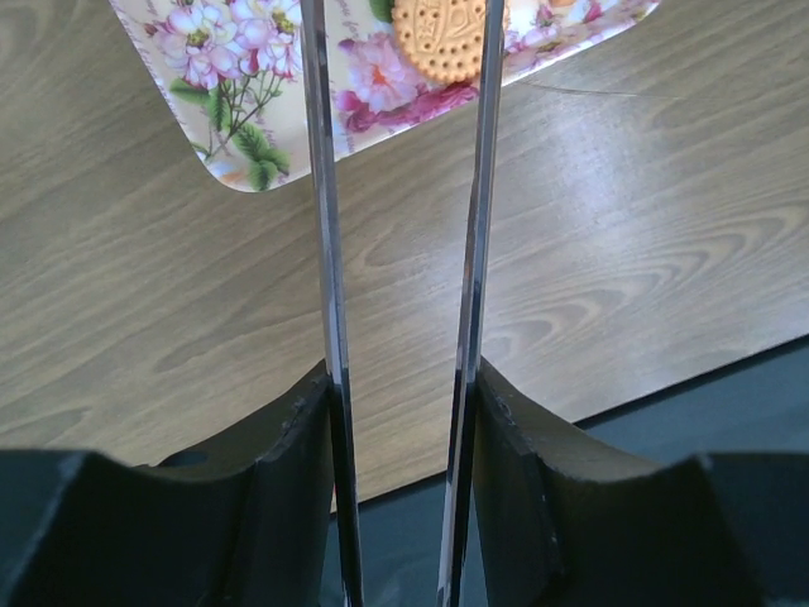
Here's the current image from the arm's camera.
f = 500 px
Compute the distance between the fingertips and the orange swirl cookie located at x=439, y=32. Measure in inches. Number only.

5.6

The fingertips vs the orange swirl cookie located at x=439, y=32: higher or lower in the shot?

lower

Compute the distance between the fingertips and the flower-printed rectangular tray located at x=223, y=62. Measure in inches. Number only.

6.4

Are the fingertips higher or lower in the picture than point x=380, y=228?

lower

